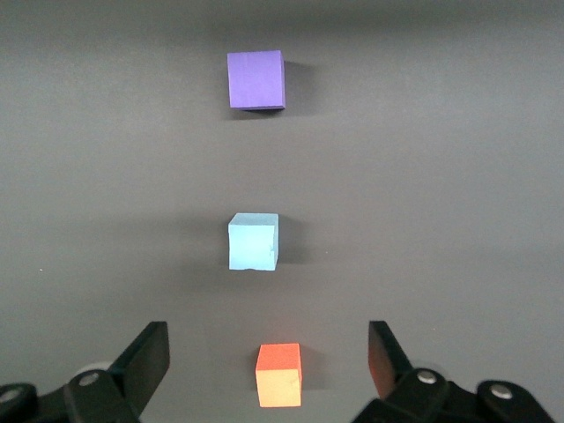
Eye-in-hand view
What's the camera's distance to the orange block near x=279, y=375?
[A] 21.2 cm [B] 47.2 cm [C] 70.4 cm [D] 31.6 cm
[B]

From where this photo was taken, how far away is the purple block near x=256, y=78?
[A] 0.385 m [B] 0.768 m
[A]

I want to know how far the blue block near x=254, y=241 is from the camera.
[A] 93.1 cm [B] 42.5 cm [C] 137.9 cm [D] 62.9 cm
[B]

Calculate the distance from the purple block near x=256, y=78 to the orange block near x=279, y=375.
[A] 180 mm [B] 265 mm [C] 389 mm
[C]

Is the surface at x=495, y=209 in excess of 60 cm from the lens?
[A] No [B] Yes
[A]

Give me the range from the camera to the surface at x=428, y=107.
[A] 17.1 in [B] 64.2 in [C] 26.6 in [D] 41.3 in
[A]

